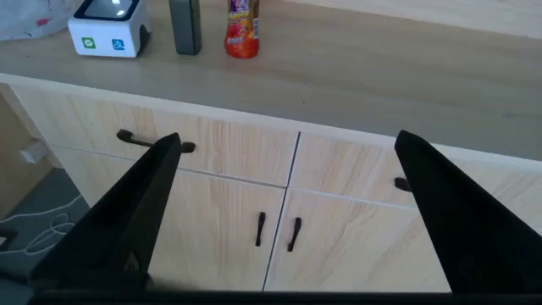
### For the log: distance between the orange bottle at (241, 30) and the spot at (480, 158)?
40.7 centimeters

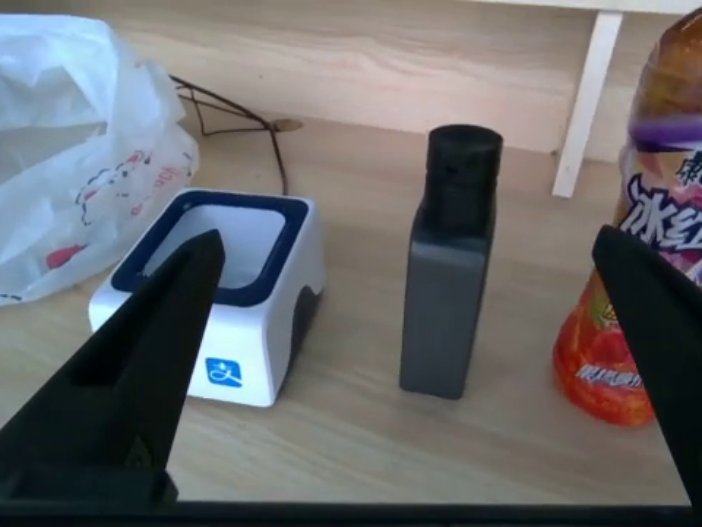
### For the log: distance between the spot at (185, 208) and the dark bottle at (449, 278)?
17.9 centimeters

